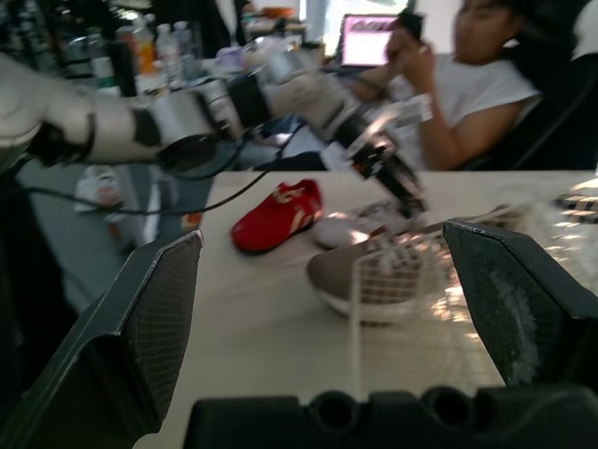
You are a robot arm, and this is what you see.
1. Is the surface at [246, 268] nearer to the point the photo was taken from than the surface at [558, 114]? Reply YES or NO.
YES
2. Is the surface at [355, 220] or the surface at [377, 307] the nearer one?
The surface at [377, 307]
3. distance from the surface at [377, 307] to the surface at [269, 292]?
Around 0.137 m
4. Figure out whether the surface at [269, 292] or the surface at [473, 164] is nearer the camera.
The surface at [269, 292]
5. Given 0.4 m, is the surface at [484, 126] nearer the camera than that? Reply YES or NO.
NO
6. Compute the norm of the vector from the surface at [246, 268] to the surface at [355, 220].
Around 0.161 m
7. So how far is the surface at [473, 164] from the surface at [484, 126]?
Around 0.091 m
